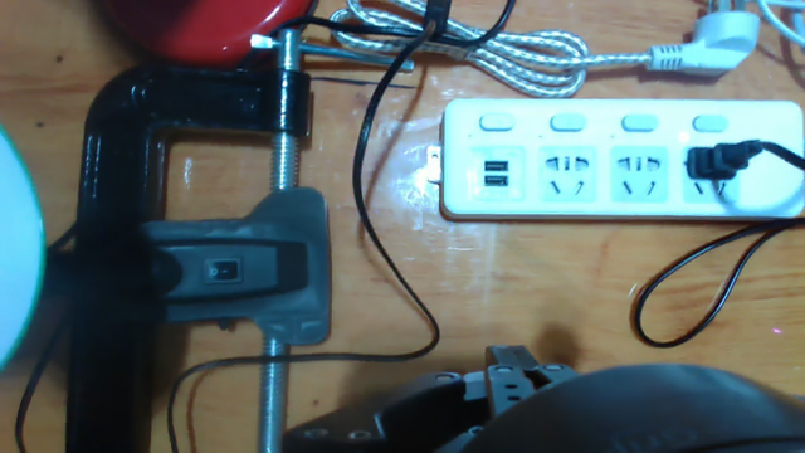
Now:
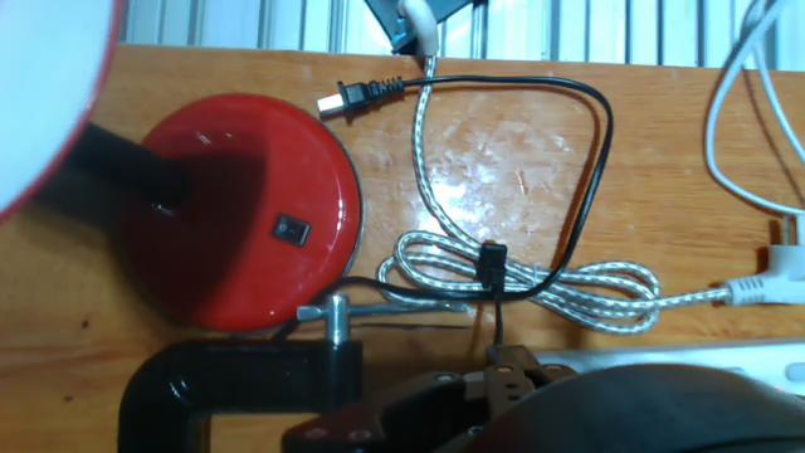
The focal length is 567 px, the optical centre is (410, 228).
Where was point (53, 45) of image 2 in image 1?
out of view
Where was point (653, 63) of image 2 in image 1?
out of view
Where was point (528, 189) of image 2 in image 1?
out of view
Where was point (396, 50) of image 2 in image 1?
out of view
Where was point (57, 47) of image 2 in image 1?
out of view
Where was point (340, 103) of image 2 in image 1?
out of view
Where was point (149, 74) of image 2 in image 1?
out of view
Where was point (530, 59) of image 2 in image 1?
out of view
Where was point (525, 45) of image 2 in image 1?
out of view
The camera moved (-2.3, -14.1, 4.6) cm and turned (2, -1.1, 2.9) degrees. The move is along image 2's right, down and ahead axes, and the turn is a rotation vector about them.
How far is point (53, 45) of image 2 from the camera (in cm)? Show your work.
In image 1: out of view, so can't triangulate
Depth ≈ 12.9 cm
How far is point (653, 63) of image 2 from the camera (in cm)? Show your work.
In image 1: out of view, so can't triangulate
Depth ≈ 36.0 cm
